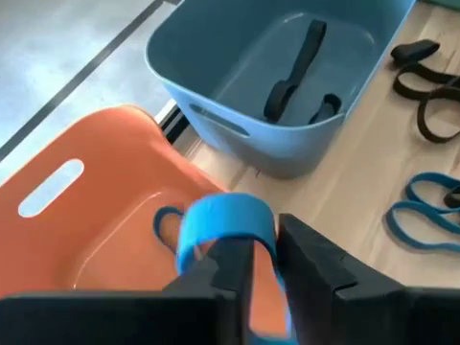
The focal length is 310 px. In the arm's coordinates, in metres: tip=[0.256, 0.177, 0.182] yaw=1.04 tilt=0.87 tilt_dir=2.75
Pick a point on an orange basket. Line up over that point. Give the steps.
Orange basket: at (76, 225)
Where the gripper would land: (287, 301)
Gap right in the picture ≈ -0.188 m
Gap up in the picture ≈ 0.062 m
Picture right, in the arm's axes = (cos(yaw), sin(yaw)) = (cos(1.04), sin(1.04)) = (0.506, 0.862)
Picture up, in the arm's axes = (-sin(yaw), cos(yaw)) = (-0.862, 0.506)
Move = gap right × picture right + gap up × picture up = -0.188 × (0.506, 0.862) + 0.062 × (-0.862, 0.506) = (-0.149, -0.131) m
New position = tip + move = (0.256, 0.177) + (-0.149, -0.131) = (0.107, 0.046) m
Distance to move = √((-0.149)² + (-0.131)²) = 0.198 m
Lined up before the move (within 0.02 m)? 0.198 ≥ 0.02, so no
